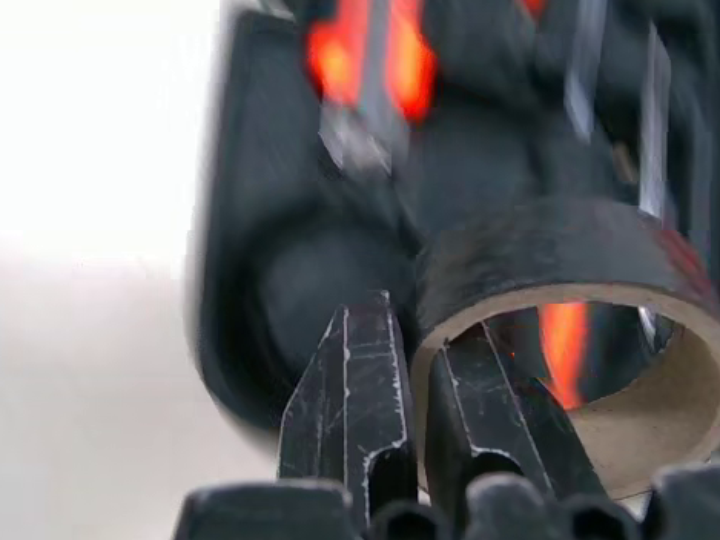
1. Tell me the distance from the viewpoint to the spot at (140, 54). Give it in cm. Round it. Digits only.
18
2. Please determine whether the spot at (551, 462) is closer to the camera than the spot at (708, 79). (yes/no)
yes
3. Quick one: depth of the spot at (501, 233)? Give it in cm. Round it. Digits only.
9
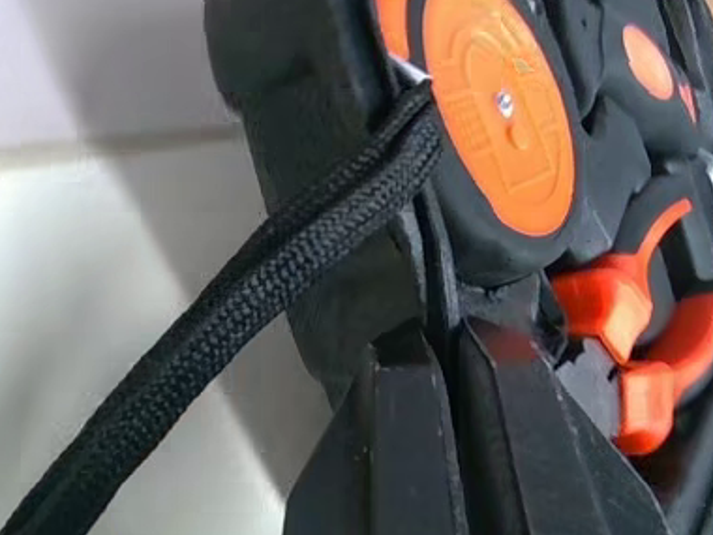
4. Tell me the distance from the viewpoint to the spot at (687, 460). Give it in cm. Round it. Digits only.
17
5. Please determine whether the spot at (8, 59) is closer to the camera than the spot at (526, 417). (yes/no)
no
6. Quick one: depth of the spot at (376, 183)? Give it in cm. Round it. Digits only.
9
